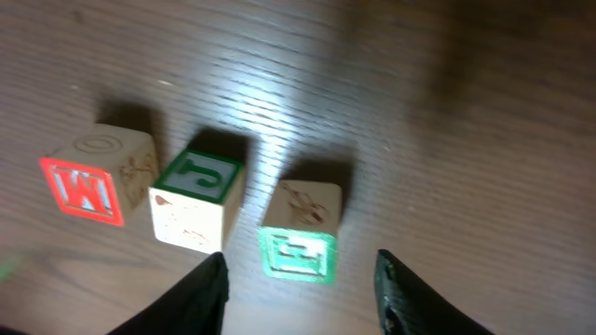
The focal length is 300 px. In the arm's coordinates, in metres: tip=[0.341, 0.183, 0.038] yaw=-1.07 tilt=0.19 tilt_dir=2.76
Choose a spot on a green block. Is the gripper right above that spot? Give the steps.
Green block: pixel (299, 251)
Where the gripper would land: (304, 226)
Error right in the picture ≈ -0.001 m
Error up in the picture ≈ -0.011 m
Picture right, in the arm's axes = (cos(yaw), sin(yaw)) = (cos(-1.07), sin(-1.07)) = (0.480, -0.877)
Picture up, in the arm's axes = (-sin(yaw), cos(yaw)) = (0.877, 0.480)
Move = error right × picture right + error up × picture up = -0.001 × (0.480, -0.877) + (-0.011) × (0.877, 0.480) = (-0.010, -0.004) m
New position = tip + move = (0.341, 0.183) + (-0.010, -0.004) = (0.331, 0.179) m
Length of the move = √((-0.010)² + (-0.004)²) = 0.011 m
Lined up (within 0.02 m)? 0.011 < 0.02, so yes
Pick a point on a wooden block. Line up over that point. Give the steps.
Wooden block: pixel (197, 191)
Where the gripper would land: (304, 226)
Error right in the picture ≈ -0.042 m
Error up in the picture ≈ 0.011 m
Picture right, in the arm's axes = (cos(yaw), sin(yaw)) = (cos(-1.07), sin(-1.07)) = (0.480, -0.877)
Picture up, in the arm's axes = (-sin(yaw), cos(yaw)) = (0.877, 0.480)
Move = error right × picture right + error up × picture up = -0.042 × (0.480, -0.877) + 0.011 × (0.877, 0.480) = (-0.011, 0.042) m
New position = tip + move = (0.341, 0.183) + (-0.011, 0.042) = (0.330, 0.225) m
Length of the move = √((-0.011)² + 0.042²) = 0.043 m
Lined up before the move (within 0.02 m)? 0.043 ≥ 0.02, so no
